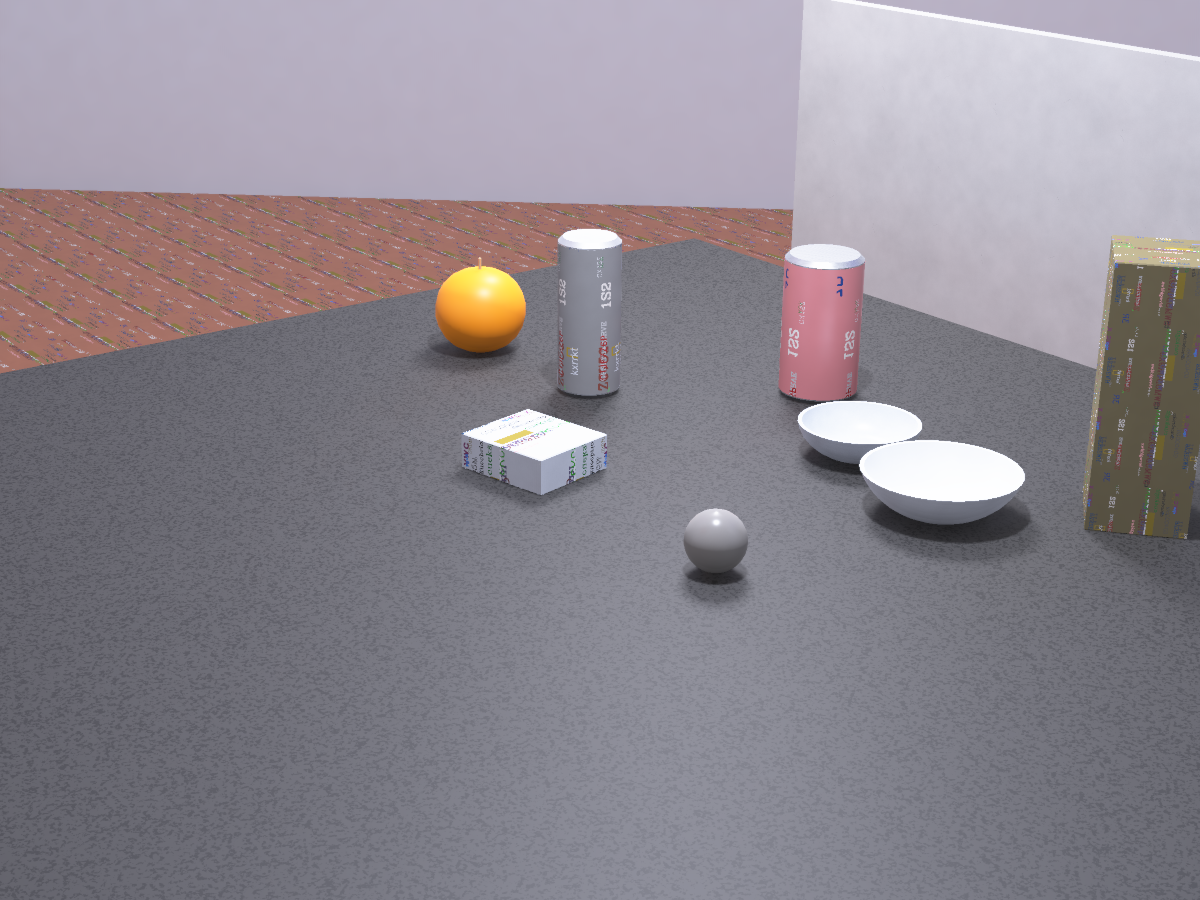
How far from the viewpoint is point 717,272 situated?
6.288 feet

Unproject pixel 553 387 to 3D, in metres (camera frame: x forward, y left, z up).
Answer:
(1.578, 0.040, 0.053)

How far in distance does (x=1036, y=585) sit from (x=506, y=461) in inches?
15.53

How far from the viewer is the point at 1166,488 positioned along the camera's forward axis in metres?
1.28

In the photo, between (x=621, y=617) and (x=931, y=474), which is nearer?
(x=621, y=617)

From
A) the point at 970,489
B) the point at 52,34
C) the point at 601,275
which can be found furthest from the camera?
the point at 52,34

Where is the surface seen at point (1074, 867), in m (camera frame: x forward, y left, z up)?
(0.920, -0.235, -0.207)

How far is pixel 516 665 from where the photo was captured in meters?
1.11

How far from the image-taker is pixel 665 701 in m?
1.07

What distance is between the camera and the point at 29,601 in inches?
46.65

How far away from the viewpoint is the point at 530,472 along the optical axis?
4.450ft

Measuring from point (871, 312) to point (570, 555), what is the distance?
2.086 feet

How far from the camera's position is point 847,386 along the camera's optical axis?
154.5 cm

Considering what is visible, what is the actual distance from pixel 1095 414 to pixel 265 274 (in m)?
3.37

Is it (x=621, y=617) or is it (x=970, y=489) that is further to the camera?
(x=970, y=489)

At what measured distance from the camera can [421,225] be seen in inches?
192.76

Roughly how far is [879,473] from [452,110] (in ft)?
12.72
